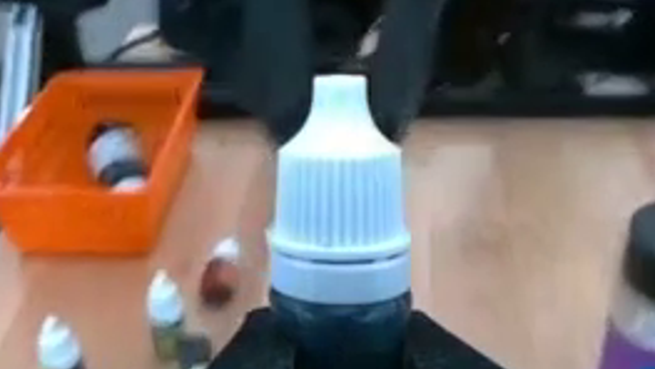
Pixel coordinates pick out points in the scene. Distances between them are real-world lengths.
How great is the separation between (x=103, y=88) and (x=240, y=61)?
0.431 meters

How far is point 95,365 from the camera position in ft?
1.355

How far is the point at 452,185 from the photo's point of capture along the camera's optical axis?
540mm

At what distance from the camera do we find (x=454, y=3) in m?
0.191

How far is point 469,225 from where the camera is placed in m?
0.503

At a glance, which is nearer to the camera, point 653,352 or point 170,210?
point 653,352

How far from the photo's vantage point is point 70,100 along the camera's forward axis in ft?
1.866

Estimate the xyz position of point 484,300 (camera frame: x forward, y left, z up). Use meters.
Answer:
(0.447, -0.084, -0.063)

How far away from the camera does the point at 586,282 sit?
1.494 feet

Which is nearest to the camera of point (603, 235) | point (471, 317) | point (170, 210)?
point (471, 317)

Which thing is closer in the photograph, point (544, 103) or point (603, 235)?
point (603, 235)

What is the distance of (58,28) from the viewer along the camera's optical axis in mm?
590

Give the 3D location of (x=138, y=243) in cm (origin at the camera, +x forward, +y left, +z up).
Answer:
(48.1, 11.6, -3.6)

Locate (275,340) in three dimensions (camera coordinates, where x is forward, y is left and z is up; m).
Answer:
(0.094, 0.006, -0.018)

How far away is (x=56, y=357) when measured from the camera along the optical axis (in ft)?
1.225

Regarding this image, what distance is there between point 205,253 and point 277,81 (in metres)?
0.358

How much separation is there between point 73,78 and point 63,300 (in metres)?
0.184

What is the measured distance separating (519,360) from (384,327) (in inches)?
13.18

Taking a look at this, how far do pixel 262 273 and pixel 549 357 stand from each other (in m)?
0.169

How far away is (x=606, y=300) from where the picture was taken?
17.45 inches

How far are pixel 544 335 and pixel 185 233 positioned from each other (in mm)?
223

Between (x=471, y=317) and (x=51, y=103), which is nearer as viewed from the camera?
(x=471, y=317)

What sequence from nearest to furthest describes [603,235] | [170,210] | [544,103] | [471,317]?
[471,317] → [603,235] → [170,210] → [544,103]
